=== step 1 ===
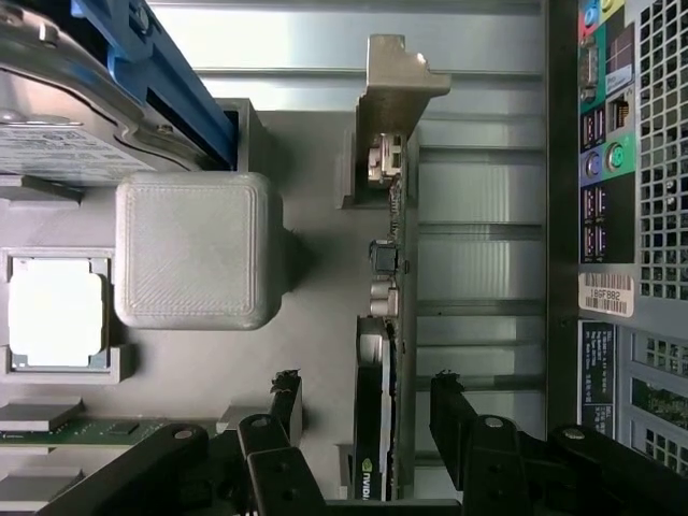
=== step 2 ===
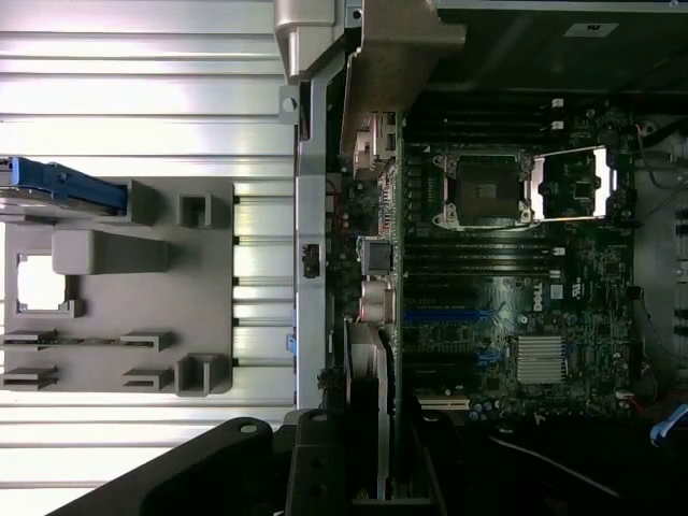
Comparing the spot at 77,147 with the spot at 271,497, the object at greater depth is the spot at 77,147.
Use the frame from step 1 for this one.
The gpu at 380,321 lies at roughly 14.6 centimeters from the camera.
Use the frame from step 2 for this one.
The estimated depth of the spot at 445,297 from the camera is 39.5 centimeters.
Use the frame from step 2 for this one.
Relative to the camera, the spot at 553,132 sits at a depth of 38.3 centimeters.
